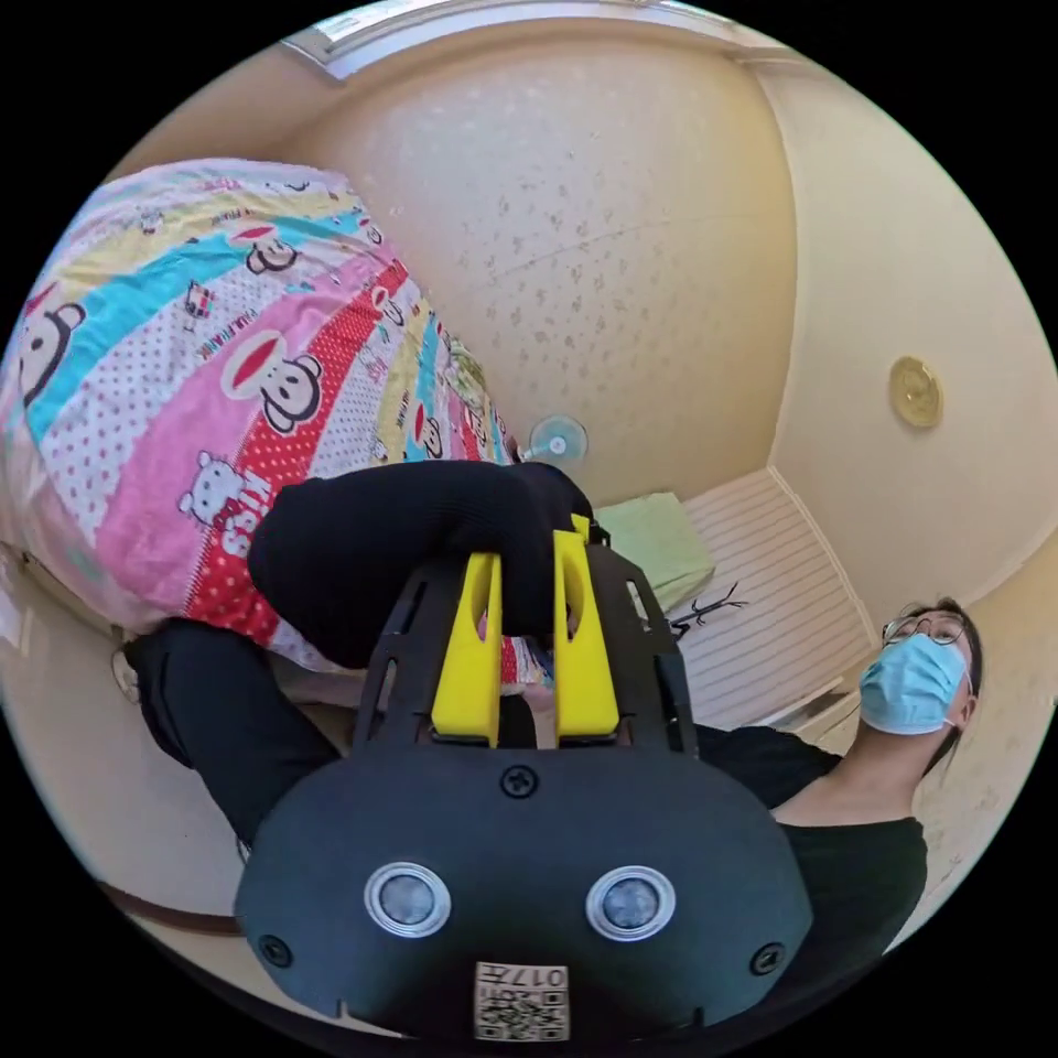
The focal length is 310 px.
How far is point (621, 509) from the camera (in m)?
2.66
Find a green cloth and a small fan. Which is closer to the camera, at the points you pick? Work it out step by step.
Green cloth: at (656, 535), depth ≈ 246.7 cm
Small fan: at (552, 439), depth ≈ 174.6 cm
Depths: 174.6 < 246.7
Closer: small fan
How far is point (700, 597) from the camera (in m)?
2.40
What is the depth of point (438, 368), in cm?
107.8
